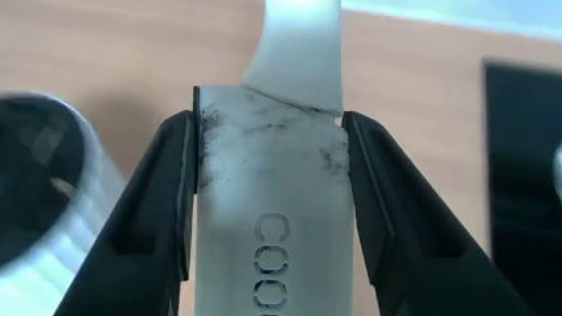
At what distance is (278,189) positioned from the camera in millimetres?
124

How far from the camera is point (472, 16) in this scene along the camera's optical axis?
2.046 ft

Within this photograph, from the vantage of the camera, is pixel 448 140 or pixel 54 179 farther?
pixel 448 140

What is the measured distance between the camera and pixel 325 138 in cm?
13.3

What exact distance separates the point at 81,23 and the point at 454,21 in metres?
0.578

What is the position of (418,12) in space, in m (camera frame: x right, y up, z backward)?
(0.199, 0.214, -0.640)

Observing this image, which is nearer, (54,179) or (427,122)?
(54,179)

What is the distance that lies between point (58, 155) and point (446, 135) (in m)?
0.447

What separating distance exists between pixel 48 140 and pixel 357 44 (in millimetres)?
469

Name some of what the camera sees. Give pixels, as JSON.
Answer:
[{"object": "knife", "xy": [273, 204]}]

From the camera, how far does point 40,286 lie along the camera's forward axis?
9.58 inches

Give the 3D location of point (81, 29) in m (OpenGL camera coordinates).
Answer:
(-0.322, 0.207, -0.654)

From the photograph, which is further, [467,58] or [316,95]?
[467,58]

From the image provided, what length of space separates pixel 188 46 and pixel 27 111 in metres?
0.369

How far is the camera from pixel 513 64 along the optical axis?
61.9 cm

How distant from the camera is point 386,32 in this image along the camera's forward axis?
657 mm

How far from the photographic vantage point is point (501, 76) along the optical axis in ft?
1.987

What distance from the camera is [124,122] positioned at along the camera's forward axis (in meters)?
0.548
